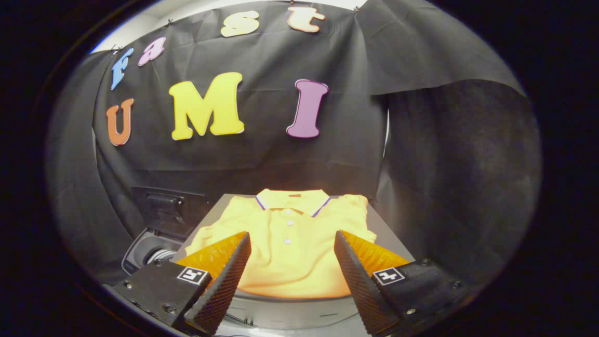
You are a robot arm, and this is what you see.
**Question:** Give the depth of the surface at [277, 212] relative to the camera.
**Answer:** It's 272 mm away.

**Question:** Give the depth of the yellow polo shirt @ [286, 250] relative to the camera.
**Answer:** It's 185 mm away.

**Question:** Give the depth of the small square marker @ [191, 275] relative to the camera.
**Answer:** It's 55 mm away.

